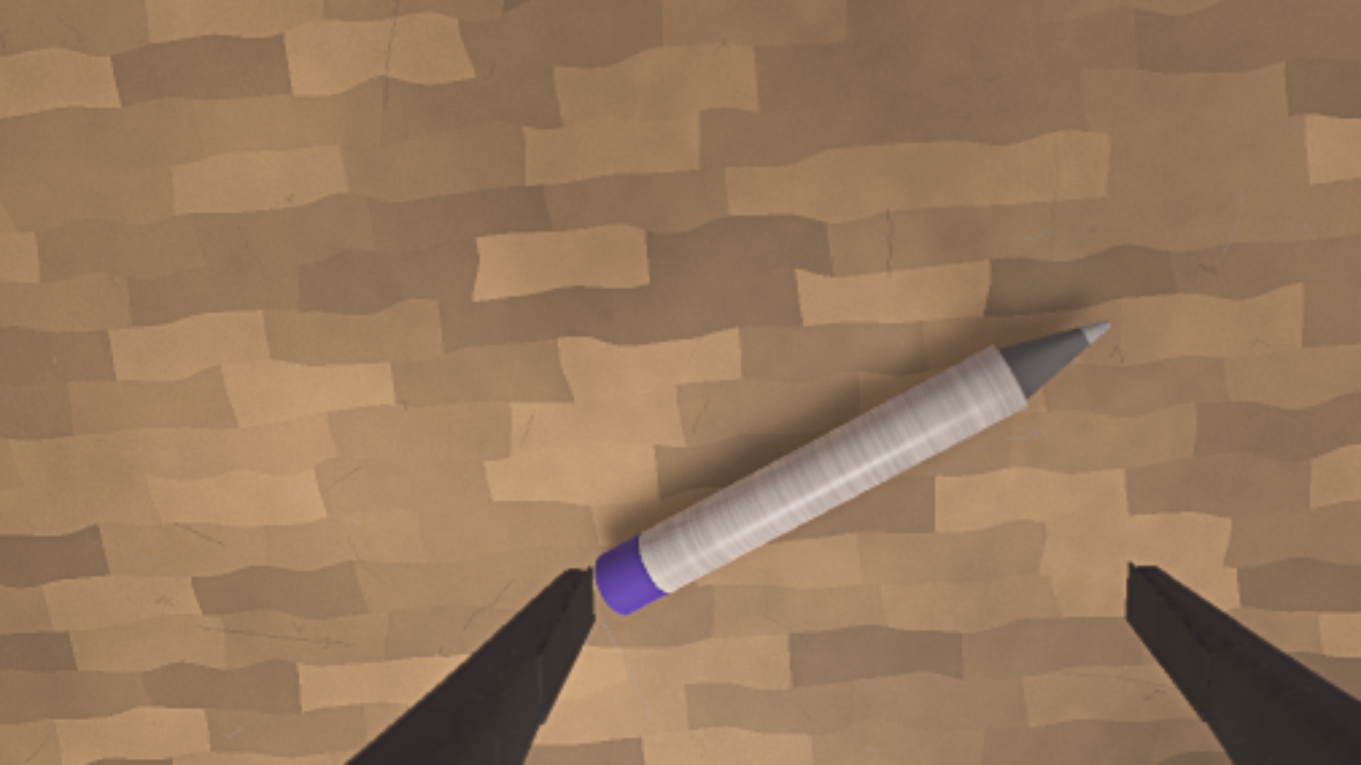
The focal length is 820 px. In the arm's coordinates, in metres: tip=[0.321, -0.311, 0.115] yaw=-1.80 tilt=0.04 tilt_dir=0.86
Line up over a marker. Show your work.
Marker: pixel (834, 467)
Spot straight below the gripper: (854, 499)
Gap right in the picture ≈ -0.005 m
Gap up in the picture ≈ 0.014 m
Picture right, in the arm's axes = (cos(yaw), sin(yaw)) = (cos(-1.80), sin(-1.80)) = (-0.227, -0.974)
Picture up, in the arm's axes = (-sin(yaw), cos(yaw)) = (0.974, -0.227)
Move = gap right × picture right + gap up × picture up = -0.005 × (-0.227, -0.974) + 0.014 × (0.974, -0.227) = (0.015, 0.002) m
Goal = tip + move = (0.321, -0.311) + (0.015, 0.002) = (0.336, -0.309) m
Distance to move = √(0.015² + 0.002²) = 0.015 m
Already lined up (within 0.02 m)? 0.015 < 0.02, so yes
